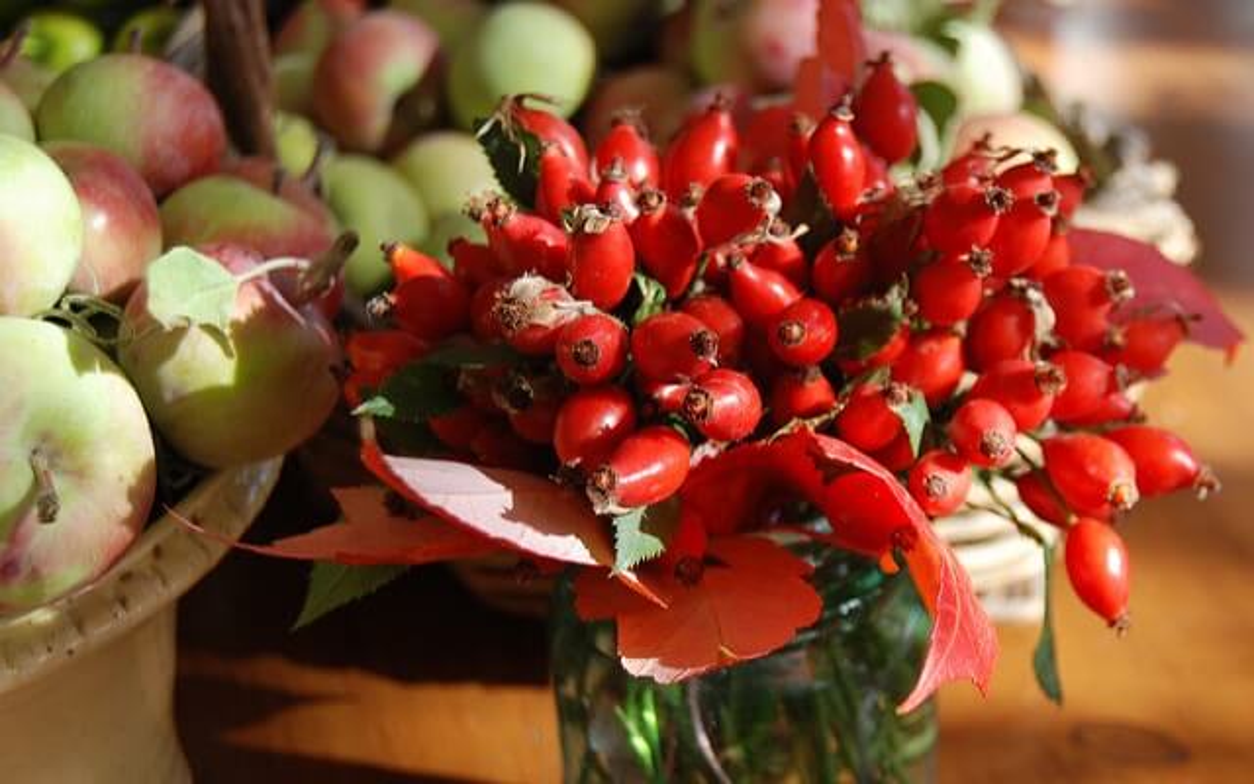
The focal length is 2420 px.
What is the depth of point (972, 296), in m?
0.51
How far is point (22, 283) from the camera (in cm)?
53.7
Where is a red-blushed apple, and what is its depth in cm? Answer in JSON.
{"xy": [234, 371], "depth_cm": 55.5}
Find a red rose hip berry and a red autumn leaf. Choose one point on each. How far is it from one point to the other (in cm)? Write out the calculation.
Red rose hip berry: pixel (1100, 569), depth ≈ 51.2 cm
Red autumn leaf: pixel (855, 532), depth ≈ 51.1 cm
Difference across the image ≈ 5.3 cm
Depth difference = 51.2 - 51.1 = 0.1 cm
Distance = √(difference across the image² + depth difference²) = √(5.3² + 0.1²) = 5.3 cm
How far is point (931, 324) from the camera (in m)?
0.52
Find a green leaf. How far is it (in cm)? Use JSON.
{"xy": [1047, 637], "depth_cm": 54.0}
